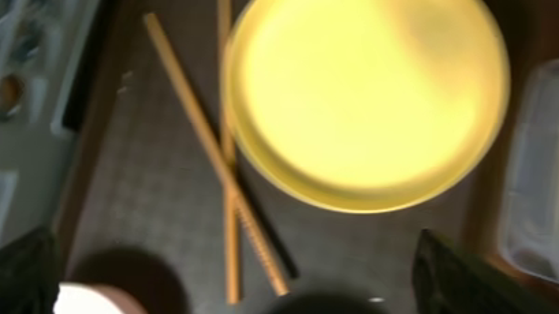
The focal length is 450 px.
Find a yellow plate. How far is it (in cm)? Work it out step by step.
Location: (366, 64)
Edge pixels: (223, 80), (507, 80)
Size in the image = 507 - 223 = 284 px
Physical size: about 18.9 cm
Distance = focal length * physical size / size in the image = 450 * 18.9 / 284 = 29.9 cm
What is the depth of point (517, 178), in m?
0.283
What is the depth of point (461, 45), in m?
0.304
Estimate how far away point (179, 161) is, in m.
0.345
